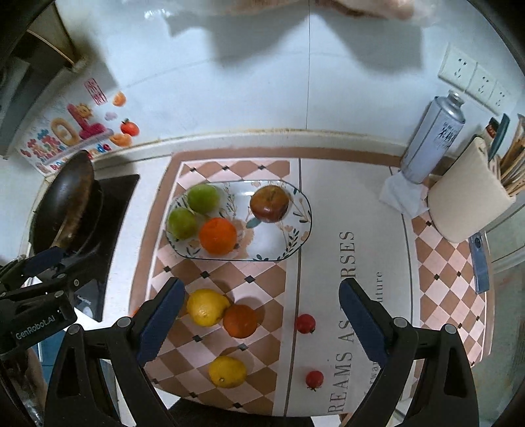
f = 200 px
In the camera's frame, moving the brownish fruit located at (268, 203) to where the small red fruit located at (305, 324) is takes 5.5 centimetres to the right, 18.5 centimetres down and 4.9 centimetres back.
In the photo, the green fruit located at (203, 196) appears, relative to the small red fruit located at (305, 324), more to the left.
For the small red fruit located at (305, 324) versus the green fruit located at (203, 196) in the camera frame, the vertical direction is down.
